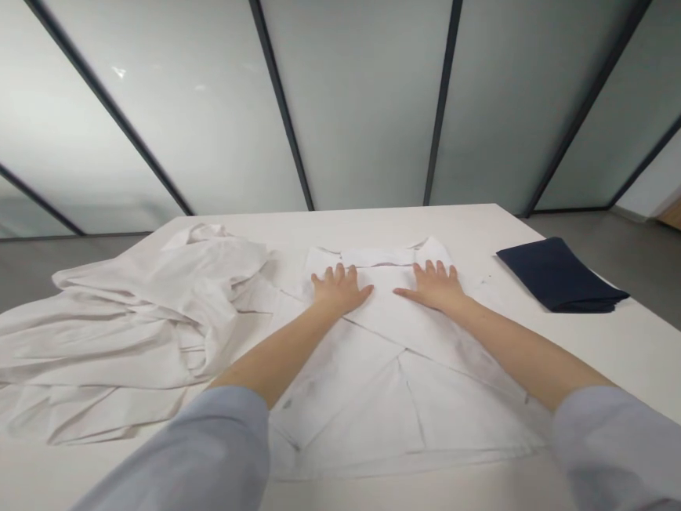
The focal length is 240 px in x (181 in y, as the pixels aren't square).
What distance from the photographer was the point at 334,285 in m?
0.48

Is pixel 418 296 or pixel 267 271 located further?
pixel 267 271

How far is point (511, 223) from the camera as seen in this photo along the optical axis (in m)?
0.71

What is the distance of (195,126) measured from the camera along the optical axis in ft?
5.65

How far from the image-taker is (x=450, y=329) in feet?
1.34

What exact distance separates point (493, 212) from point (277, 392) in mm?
884

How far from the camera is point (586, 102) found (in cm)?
133.5

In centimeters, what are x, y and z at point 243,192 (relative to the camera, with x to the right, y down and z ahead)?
(-75.7, -67.2, 209.8)

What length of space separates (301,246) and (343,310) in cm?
32.3

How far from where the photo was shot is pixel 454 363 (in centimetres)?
35.5

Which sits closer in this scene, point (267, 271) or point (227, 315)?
point (227, 315)

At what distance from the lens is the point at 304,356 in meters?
0.36

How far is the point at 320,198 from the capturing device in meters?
2.13

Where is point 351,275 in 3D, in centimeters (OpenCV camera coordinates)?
(2.5, 5.7, 52.1)

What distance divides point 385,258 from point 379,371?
345 mm

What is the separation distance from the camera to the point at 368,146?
1.73 m

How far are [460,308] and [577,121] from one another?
2.20 metres

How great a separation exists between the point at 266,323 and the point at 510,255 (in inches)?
22.91

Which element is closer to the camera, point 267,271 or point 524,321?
point 524,321

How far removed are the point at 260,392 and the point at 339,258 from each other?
1.309 ft

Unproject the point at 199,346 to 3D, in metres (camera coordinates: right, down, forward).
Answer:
(-0.219, 0.192, 0.426)
